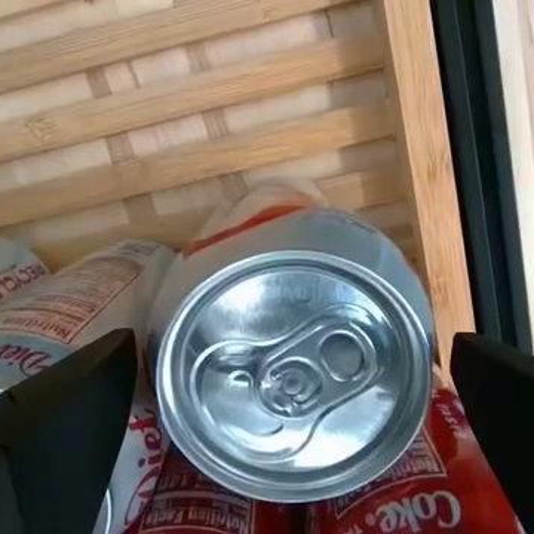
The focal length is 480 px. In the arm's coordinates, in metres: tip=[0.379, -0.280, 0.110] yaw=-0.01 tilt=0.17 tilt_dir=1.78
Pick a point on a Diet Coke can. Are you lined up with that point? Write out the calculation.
Diet Coke can: at (91, 301)
Where the gripper would land: (306, 348)
Error right in the image ≈ -0.058 m
Error up in the image ≈ 0.004 m
Image right, in the arm's axes = (cos(yaw), sin(yaw)) = (cos(-0.01), sin(-0.01)) = (1.000, -0.010)
Image up, in the arm's axes = (-sin(yaw), cos(yaw)) = (0.010, 1.000)
Move = error right * image right + error up * image up = -0.058 * (1.000, -0.010) + 0.004 * (0.010, 1.000) = (-0.058, 0.005) m
Goal = tip + move = (0.379, -0.280) + (-0.058, 0.005) = (0.321, -0.275) m
Length of the move = sqrt((-0.058)^2 + 0.005^2) = 0.058 m
Lined up (within 0.02 m)? 0.058 >= 0.02, so no
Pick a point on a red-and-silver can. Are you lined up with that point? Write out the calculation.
Red-and-silver can: at (202, 497)
Where the gripper would land: (306, 348)
Error right in the image ≈ -0.025 m
Error up in the image ≈ -0.039 m
Image right, in the arm's axes = (cos(yaw), sin(yaw)) = (cos(-0.01), sin(-0.01)) = (1.000, -0.010)
Image up, in the arm's axes = (-sin(yaw), cos(yaw)) = (0.010, 1.000)
Move = error right * image right + error up * image up = -0.025 * (1.000, -0.010) + (-0.039) * (0.010, 1.000) = (-0.025, -0.039) m
Goal = tip + move = (0.379, -0.280) + (-0.025, -0.039) = (0.354, -0.319) m
Length of the move = sqrt((-0.025)^2 + (-0.039)^2) = 0.046 m
Lined up (within 0.02 m)? 0.046 >= 0.02, so no
